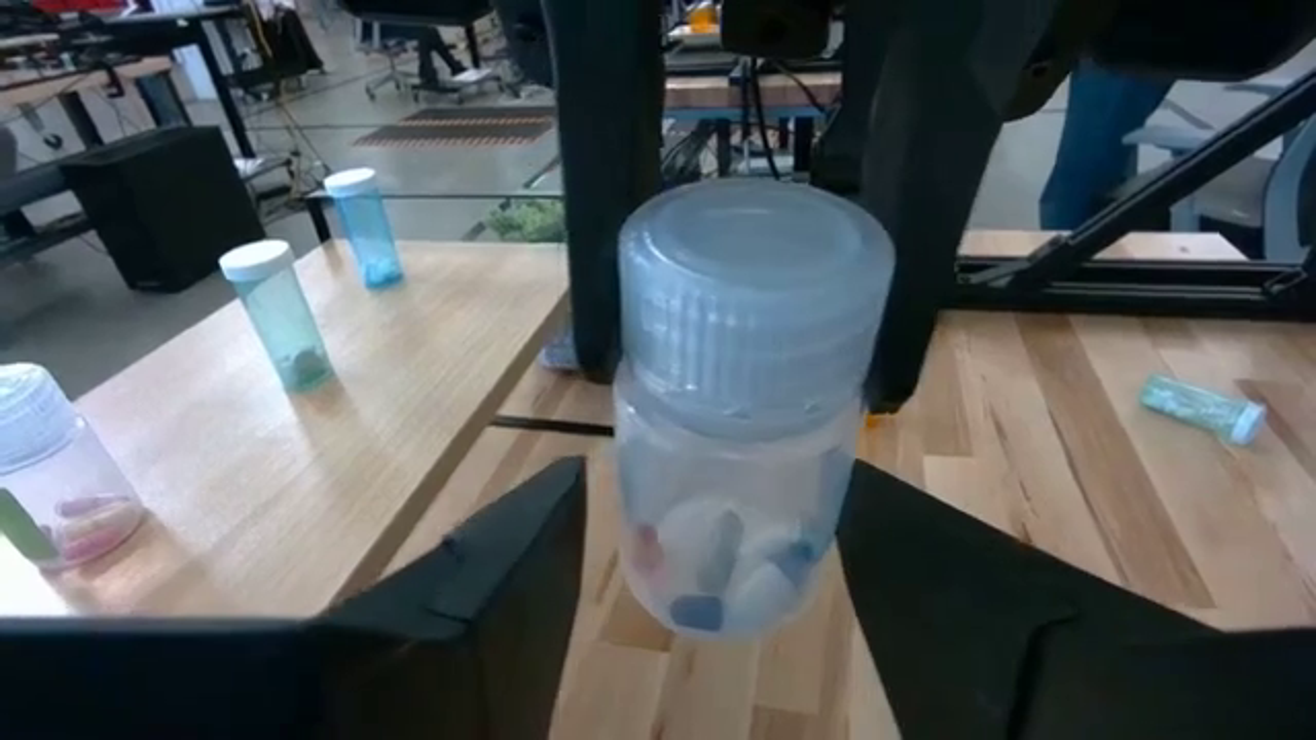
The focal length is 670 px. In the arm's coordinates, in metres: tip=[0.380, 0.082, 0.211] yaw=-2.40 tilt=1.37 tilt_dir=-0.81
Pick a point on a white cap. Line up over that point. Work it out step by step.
White cap: at (249, 264)
Spot straight below the gripper: (723, 491)
Error right in the image ≈ -0.182 m
Error up in the image ≈ 0.170 m
Image right, in the arm's axes = (cos(yaw), sin(yaw)) = (cos(-2.40), sin(-2.40)) = (-0.737, -0.675)
Image up, in the arm's axes = (-sin(yaw), cos(yaw)) = (0.675, -0.737)
Move = error right × image right + error up × image up = -0.182 × (-0.737, -0.675) + 0.170 × (0.675, -0.737) = (0.249, -0.002) m
New position = tip + move = (0.380, 0.082) + (0.249, -0.002) = (0.629, 0.080) m
Distance to move = √(0.249² + (-0.002)²) = 0.249 m
Lined up before moving (within 0.02 m)? 0.249 ≥ 0.02, so no
